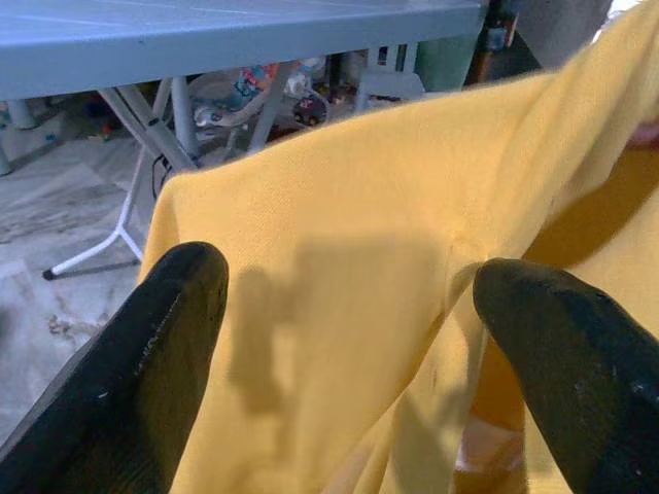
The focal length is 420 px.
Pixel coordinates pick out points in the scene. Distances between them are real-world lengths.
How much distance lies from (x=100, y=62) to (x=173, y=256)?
37.6cm

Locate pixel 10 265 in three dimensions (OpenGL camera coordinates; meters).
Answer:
(-0.877, -0.055, -1.134)

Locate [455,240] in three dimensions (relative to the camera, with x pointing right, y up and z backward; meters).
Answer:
(0.035, 0.001, -0.120)

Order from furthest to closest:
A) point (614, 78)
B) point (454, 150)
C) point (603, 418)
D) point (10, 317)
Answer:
point (10, 317), point (454, 150), point (614, 78), point (603, 418)

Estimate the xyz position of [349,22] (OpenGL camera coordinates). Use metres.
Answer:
(0.021, 0.288, -0.540)

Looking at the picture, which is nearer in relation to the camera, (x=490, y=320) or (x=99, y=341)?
(x=99, y=341)

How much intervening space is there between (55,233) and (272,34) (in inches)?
43.72

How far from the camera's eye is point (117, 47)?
0.382 m

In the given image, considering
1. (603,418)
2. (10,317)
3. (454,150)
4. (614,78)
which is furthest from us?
(10,317)

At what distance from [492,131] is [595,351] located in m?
0.074

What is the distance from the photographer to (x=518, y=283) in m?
0.087

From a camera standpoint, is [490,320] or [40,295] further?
[40,295]

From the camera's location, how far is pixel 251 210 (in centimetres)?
13.9

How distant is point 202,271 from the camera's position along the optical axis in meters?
0.088

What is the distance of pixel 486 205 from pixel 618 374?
6.4 cm

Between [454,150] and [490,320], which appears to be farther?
[454,150]

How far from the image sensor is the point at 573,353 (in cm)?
6.9

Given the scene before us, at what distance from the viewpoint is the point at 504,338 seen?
9.1 centimetres

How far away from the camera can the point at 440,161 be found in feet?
0.413

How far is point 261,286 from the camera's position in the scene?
0.439ft

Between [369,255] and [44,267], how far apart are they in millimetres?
1292

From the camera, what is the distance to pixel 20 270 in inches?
44.12

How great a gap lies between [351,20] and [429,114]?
0.486 m
